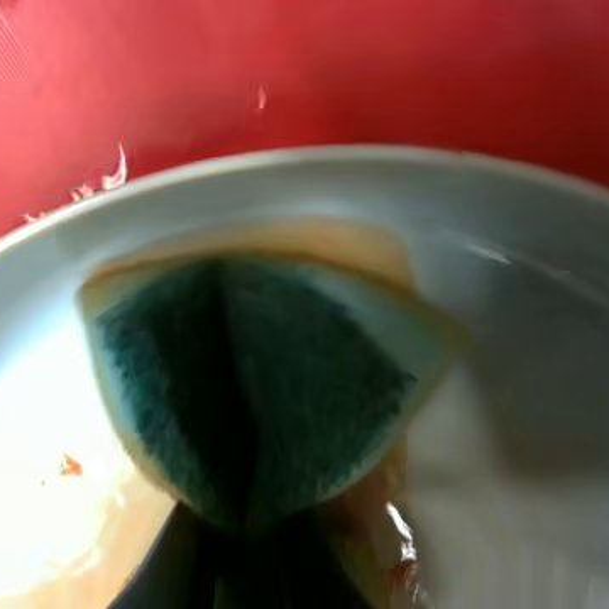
width check, the sponge @ 269,356 vs 2 centimetres: is it wider yep
Report the longest visible dimension of the sponge @ 269,356. (Unit: cm) It's 5.8 centimetres long.
Give me the depth of the plate @ 592,498. (Unit: cm) Around 9.8 centimetres.
Please give distance of the plate @ 592,498 from the sponge @ 269,356. (Unit: cm) Around 6.7 centimetres.
